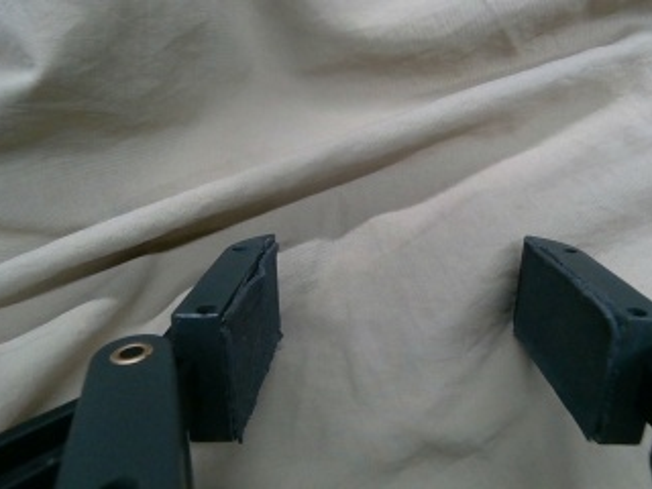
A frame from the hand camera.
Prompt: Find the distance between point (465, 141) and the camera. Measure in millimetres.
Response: Roughly 128 mm

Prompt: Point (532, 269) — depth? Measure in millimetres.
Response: Roughly 93 mm

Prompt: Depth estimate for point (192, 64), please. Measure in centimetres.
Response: Roughly 12.8 cm

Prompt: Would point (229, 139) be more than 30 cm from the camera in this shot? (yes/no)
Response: No

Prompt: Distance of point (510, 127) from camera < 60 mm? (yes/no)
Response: No

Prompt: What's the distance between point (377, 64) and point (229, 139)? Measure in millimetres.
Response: Roughly 52 mm

